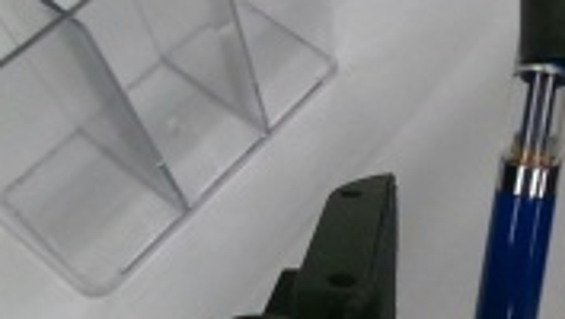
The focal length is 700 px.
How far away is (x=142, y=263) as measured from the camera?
9.87 inches

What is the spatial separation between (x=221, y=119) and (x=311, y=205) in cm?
4.3

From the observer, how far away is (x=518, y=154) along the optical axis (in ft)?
0.398

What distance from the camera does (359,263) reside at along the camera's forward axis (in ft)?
0.276

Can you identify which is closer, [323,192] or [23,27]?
[23,27]

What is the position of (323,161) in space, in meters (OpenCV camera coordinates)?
(0.016, 0.001, 0.261)

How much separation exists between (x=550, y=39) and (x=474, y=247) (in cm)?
13.1

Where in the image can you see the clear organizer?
(65,49)

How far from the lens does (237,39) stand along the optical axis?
8.72 inches

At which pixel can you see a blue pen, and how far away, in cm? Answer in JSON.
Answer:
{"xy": [515, 275], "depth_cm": 11.0}

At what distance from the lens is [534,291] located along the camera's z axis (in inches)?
4.35

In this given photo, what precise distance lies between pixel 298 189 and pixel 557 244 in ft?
0.311

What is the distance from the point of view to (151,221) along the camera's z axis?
0.798 ft

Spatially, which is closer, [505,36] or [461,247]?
[461,247]

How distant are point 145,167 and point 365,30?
0.114 metres

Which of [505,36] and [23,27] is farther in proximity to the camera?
[505,36]

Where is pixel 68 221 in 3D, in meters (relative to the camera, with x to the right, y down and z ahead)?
(-0.058, 0.018, 0.213)

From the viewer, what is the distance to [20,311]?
9.75 inches

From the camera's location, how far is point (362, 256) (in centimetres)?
8.5
